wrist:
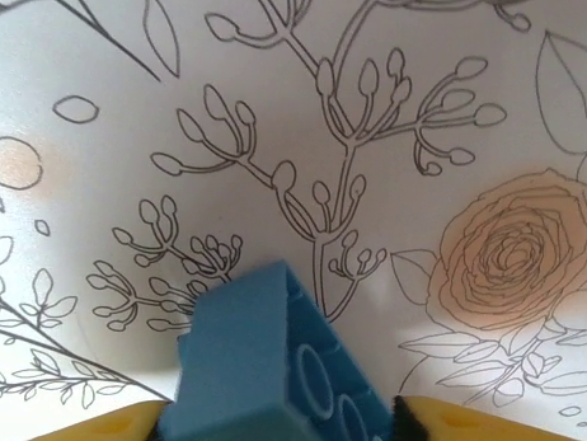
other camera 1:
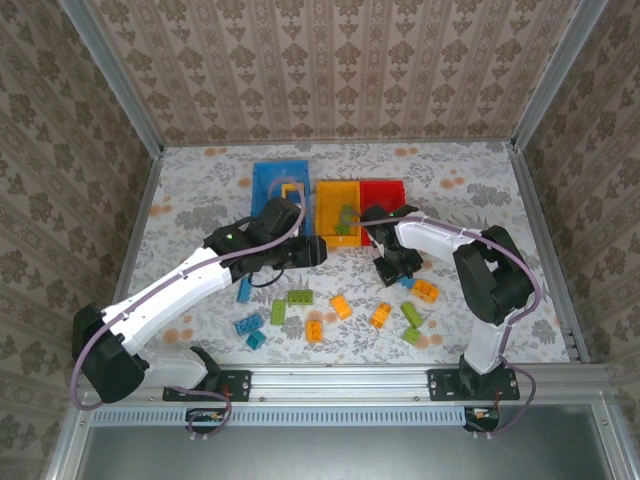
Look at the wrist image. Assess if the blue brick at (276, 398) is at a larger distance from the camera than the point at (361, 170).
no
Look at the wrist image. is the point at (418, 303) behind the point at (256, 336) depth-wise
yes
